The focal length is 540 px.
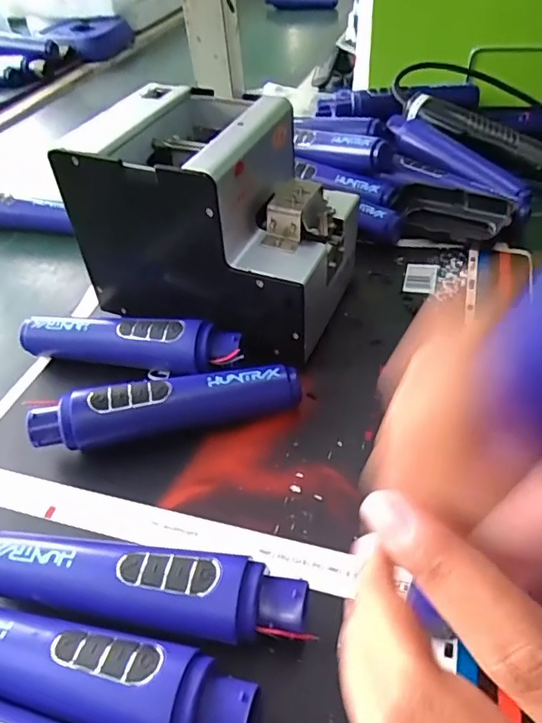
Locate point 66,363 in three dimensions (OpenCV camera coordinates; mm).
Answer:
(-159, 2, 423)

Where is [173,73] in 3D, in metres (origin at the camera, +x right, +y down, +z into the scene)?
(-0.166, -0.492, 0.929)

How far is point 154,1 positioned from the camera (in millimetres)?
1026

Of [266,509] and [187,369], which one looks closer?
[266,509]

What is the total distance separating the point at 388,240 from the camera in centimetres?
50.4

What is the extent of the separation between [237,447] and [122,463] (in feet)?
0.247

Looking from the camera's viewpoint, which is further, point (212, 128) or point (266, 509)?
point (212, 128)

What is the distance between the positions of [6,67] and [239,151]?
791mm

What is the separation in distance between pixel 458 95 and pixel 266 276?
1.523ft

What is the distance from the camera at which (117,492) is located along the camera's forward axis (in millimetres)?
337

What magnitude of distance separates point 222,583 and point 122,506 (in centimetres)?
9.9

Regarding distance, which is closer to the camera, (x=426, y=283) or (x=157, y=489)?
(x=157, y=489)

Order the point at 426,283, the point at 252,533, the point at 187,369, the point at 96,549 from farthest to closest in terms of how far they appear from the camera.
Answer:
the point at 426,283 → the point at 187,369 → the point at 252,533 → the point at 96,549

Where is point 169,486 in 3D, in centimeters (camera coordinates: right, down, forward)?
(-6.3, 7.8, 33.9)

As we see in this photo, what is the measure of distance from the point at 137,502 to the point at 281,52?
1815mm

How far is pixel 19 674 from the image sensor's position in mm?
242

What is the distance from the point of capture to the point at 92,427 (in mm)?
338

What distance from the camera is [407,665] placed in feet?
0.462

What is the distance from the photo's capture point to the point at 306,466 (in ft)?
1.126

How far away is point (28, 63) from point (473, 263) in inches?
33.58

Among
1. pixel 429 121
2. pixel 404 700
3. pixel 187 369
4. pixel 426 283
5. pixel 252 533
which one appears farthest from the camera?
pixel 429 121

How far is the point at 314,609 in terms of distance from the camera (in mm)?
283

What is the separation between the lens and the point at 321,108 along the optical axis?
0.694 metres
